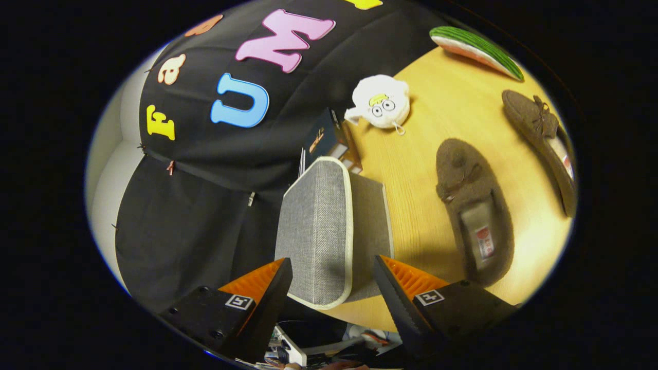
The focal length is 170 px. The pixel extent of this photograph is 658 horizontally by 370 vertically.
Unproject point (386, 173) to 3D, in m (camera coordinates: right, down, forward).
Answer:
(0.133, -0.051, 0.405)

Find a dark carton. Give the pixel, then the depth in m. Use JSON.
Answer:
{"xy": [326, 139], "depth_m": 0.461}

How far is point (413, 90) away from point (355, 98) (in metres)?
0.185

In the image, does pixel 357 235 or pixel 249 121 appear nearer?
pixel 357 235

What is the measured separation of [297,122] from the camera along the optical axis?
0.791m

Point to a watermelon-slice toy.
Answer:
[475, 48]

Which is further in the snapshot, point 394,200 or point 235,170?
point 235,170

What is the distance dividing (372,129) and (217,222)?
110.9 centimetres

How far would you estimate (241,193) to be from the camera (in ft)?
3.701

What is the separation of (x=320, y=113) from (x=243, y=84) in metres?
0.433

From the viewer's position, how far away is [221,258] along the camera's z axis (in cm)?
81.9

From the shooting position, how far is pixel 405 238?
12.00 inches

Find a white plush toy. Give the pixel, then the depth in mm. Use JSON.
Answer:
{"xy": [381, 103], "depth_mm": 346}

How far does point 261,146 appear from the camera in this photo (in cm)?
90.2

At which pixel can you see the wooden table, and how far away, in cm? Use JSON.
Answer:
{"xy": [411, 154], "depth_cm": 35.0}

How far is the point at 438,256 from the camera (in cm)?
22.9

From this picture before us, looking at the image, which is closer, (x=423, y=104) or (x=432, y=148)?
(x=432, y=148)

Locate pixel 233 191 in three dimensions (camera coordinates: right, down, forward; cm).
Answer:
(-74.0, 0.1, 109.7)

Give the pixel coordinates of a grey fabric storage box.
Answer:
(313, 226)

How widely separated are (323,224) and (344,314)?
1.235 feet

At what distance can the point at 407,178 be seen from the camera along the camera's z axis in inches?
13.57

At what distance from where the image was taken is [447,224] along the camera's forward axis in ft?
0.776
